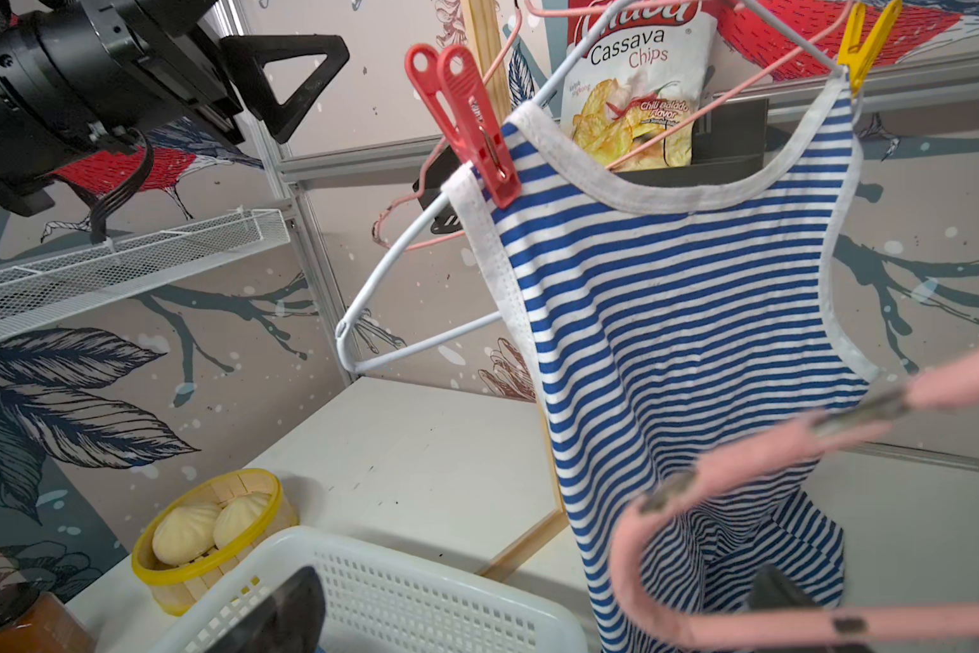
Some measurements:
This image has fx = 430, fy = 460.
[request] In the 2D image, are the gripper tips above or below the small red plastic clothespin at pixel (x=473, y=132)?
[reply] Below
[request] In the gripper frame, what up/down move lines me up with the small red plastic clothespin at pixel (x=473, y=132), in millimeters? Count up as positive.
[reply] 82
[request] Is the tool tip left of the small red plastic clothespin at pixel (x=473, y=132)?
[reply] No
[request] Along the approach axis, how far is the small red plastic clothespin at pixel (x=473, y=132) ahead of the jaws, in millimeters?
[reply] 115
